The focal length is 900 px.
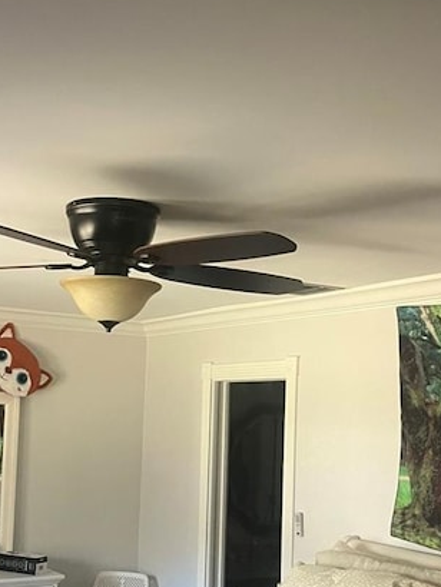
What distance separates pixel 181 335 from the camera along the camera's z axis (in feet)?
16.9

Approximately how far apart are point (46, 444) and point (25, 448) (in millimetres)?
132

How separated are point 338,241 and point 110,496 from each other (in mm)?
2827

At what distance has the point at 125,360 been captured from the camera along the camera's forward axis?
5330 millimetres

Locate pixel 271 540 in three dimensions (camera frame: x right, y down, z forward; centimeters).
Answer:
(29, 142, 515)

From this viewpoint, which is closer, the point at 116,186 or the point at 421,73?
the point at 421,73

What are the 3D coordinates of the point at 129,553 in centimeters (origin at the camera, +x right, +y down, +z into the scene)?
(-54, 154, 525)

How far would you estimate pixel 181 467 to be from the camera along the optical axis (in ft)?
16.5

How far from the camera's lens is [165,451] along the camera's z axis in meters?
5.17

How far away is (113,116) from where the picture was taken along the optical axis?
175 centimetres

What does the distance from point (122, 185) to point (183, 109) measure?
0.54 meters

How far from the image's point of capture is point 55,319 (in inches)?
199

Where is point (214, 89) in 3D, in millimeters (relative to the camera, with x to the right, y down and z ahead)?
(-13, -360, 1619)

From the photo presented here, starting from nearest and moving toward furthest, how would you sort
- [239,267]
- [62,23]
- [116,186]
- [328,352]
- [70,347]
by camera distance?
[62,23]
[116,186]
[239,267]
[328,352]
[70,347]

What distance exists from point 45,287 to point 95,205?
68.7 inches

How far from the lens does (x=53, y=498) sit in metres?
5.01

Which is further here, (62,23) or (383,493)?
(383,493)

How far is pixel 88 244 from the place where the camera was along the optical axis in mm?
2374

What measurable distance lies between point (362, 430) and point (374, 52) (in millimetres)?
2691

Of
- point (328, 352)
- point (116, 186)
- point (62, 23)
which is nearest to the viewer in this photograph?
point (62, 23)

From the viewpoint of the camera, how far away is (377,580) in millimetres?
3221

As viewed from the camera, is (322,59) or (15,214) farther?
(15,214)

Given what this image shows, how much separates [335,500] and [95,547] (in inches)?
68.5
